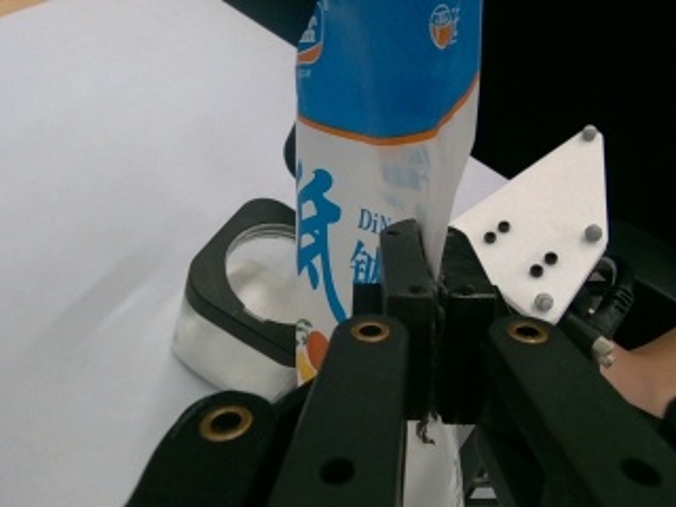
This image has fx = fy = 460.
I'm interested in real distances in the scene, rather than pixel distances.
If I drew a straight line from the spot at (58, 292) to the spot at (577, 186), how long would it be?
My estimate is 264 mm.

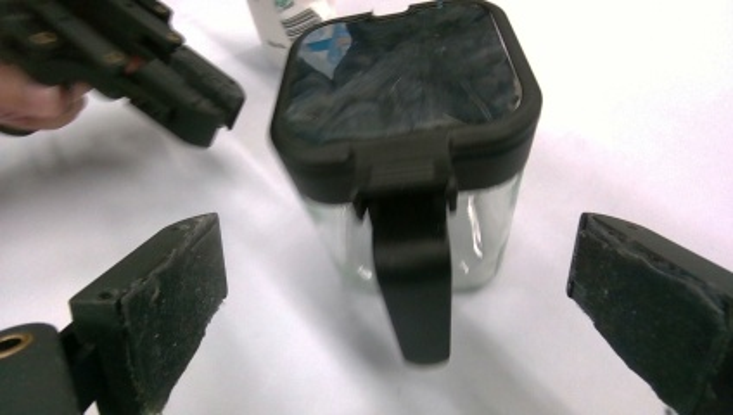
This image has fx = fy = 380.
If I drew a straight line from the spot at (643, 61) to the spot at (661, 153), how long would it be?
My estimate is 77 mm.

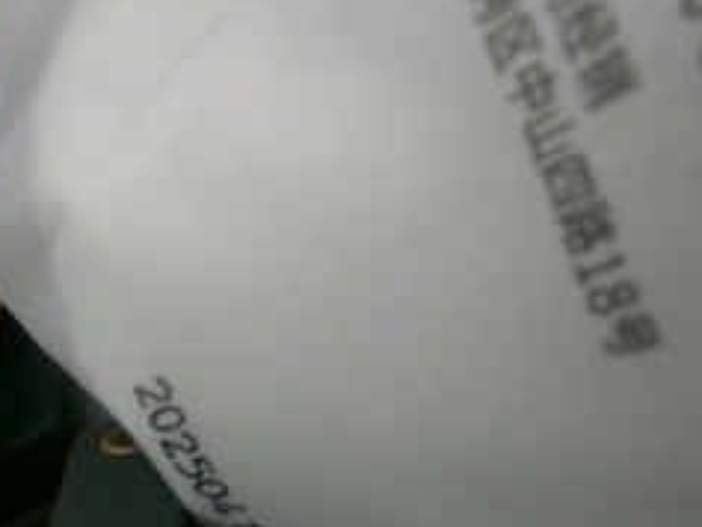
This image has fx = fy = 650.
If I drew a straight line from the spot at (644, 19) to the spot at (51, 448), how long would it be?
My estimate is 315 mm.

